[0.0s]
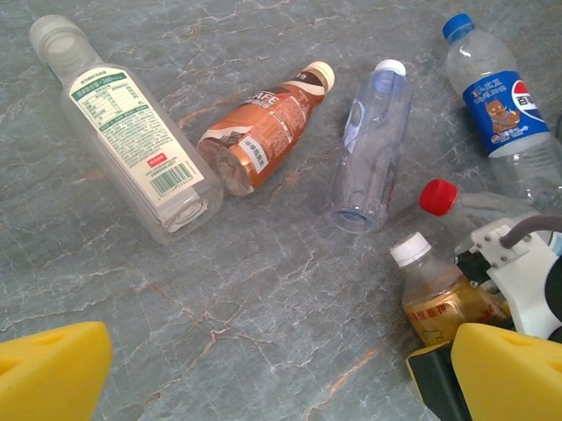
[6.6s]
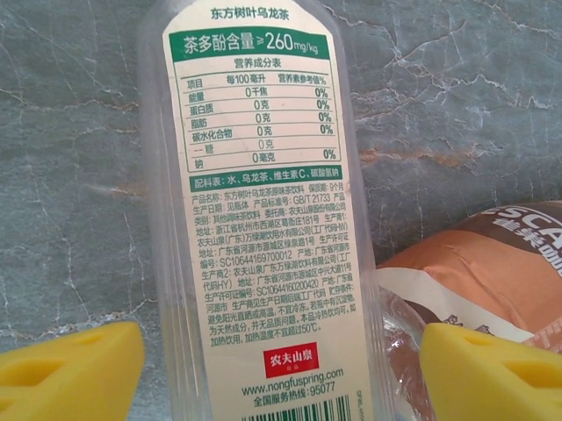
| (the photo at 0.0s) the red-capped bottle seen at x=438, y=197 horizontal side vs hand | right |
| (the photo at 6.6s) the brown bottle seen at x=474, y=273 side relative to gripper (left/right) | right |
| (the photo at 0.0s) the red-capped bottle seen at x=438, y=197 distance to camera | 29.5 centimeters |
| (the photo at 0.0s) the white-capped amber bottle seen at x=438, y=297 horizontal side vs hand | right |
